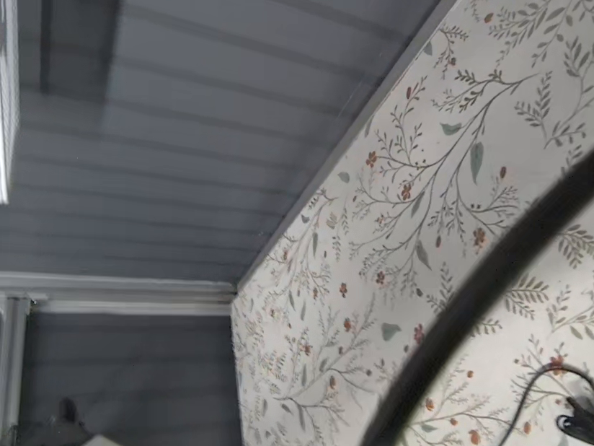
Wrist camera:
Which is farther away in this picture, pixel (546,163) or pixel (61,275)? pixel (61,275)
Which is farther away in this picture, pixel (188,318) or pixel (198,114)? pixel (188,318)
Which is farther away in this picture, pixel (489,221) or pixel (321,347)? pixel (321,347)
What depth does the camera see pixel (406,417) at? around 78 mm
